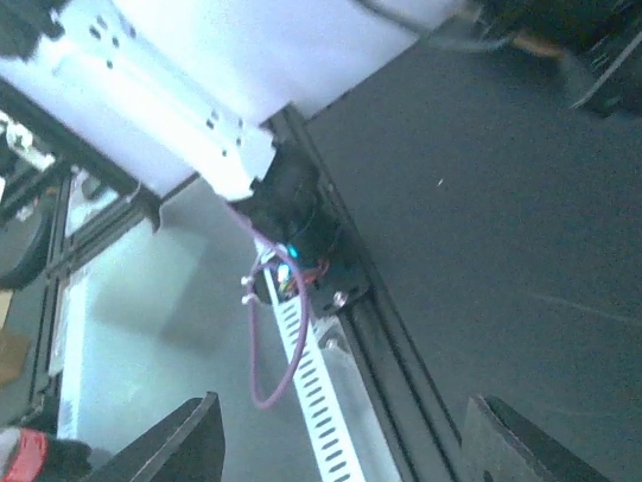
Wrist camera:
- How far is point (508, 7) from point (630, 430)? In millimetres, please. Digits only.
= 299
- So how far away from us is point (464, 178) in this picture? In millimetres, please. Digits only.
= 511
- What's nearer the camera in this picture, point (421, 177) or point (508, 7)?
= point (508, 7)
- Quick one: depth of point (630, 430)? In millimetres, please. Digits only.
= 317
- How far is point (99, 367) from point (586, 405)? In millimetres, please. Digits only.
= 627
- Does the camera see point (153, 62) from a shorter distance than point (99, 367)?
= Yes
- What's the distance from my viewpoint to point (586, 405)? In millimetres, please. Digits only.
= 339
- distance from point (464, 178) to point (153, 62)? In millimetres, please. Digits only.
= 330
